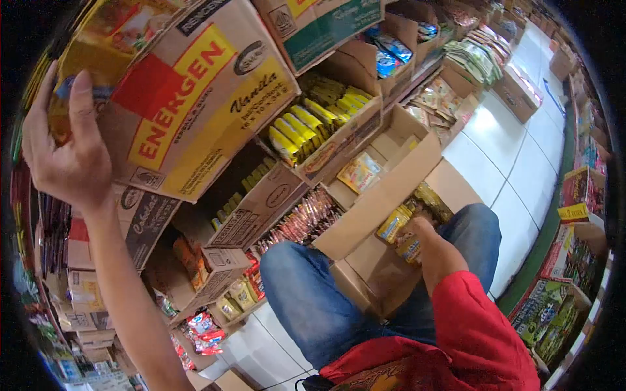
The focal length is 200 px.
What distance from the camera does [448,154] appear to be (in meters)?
0.65

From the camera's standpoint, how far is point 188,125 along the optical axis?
158 mm

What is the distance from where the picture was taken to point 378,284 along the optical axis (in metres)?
0.63

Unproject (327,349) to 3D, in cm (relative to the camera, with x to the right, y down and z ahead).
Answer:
(3.4, 32.7, 36.7)

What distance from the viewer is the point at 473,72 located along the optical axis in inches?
18.07

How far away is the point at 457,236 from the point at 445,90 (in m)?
0.68

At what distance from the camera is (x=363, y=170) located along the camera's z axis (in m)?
0.70

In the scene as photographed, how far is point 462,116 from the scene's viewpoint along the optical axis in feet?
1.80

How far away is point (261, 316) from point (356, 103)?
2.858 ft

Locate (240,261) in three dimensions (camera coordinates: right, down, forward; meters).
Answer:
(-0.213, 0.171, 0.554)

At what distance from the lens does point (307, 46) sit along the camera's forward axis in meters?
0.21

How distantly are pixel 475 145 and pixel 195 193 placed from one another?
99.1cm

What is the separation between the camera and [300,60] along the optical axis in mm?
220

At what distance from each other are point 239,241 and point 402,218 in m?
0.51

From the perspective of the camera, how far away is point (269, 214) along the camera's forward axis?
59.1 centimetres

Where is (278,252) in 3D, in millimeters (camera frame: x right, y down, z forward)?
(-86, 124, 495)
